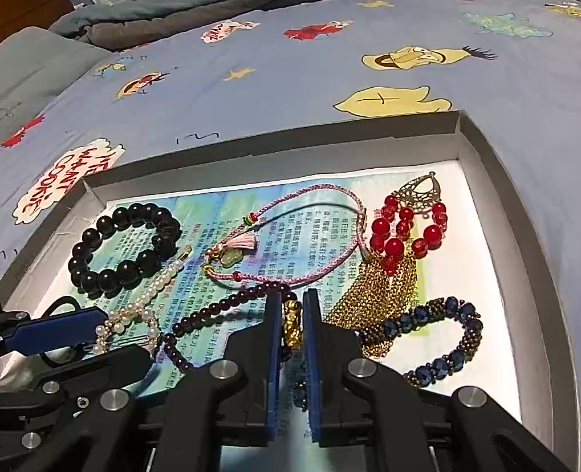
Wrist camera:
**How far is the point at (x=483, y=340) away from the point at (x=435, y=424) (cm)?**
About 6.6 cm.

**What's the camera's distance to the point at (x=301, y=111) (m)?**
0.308 m or so.

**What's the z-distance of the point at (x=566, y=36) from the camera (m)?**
The point at (x=566, y=36) sits about 0.340 m away.

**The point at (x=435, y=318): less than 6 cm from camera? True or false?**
false

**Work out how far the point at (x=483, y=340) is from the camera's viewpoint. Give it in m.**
Approximately 0.118 m.

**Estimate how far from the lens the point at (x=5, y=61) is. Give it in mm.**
It's about 725 mm away.

